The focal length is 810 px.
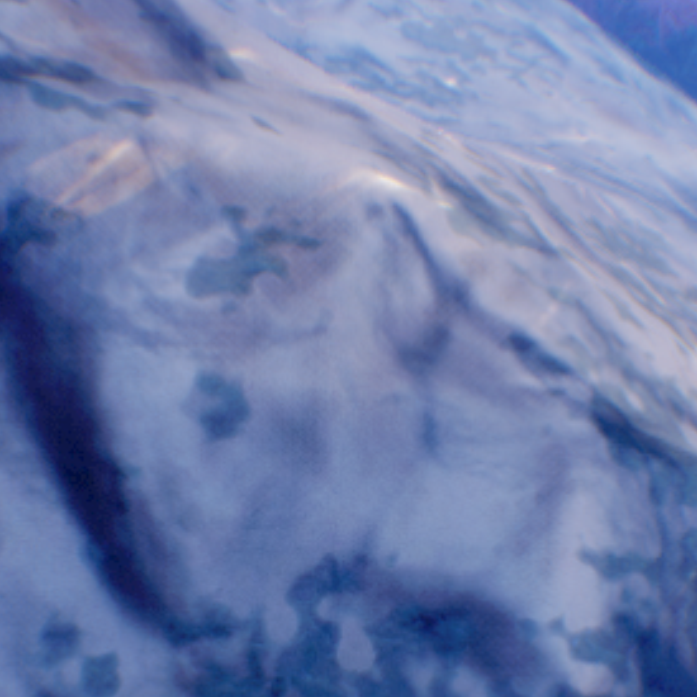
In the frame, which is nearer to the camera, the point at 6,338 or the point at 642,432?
the point at 6,338

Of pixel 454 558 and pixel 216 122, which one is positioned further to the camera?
pixel 216 122

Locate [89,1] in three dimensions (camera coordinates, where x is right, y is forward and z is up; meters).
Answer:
(-0.94, 3.30, 1.21)

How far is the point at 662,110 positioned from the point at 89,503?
23.8 feet

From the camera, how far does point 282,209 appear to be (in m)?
2.72

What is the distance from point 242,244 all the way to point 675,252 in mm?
3443

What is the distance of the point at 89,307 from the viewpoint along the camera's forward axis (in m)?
2.44

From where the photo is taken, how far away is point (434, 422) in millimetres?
2432

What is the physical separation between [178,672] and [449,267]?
5.14 feet

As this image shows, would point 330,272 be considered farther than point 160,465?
Yes

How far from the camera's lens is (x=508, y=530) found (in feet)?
7.90

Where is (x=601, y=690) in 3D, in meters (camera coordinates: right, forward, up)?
(0.78, 2.32, -1.04)

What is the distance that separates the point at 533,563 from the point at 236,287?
122cm

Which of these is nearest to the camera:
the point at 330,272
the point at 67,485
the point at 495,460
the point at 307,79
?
the point at 67,485

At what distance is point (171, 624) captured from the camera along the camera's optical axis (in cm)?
222

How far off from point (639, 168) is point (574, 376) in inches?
179

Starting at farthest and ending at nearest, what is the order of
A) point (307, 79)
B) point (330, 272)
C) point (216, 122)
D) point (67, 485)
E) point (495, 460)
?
1. point (307, 79)
2. point (216, 122)
3. point (330, 272)
4. point (495, 460)
5. point (67, 485)

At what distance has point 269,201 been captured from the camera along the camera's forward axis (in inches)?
107

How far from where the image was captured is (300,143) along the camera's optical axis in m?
2.96

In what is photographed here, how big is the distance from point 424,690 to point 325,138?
76.3 inches

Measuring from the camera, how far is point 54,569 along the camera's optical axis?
2.24 meters

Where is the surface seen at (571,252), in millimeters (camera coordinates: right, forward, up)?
(922, 3556, 360)

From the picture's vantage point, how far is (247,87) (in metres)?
3.46
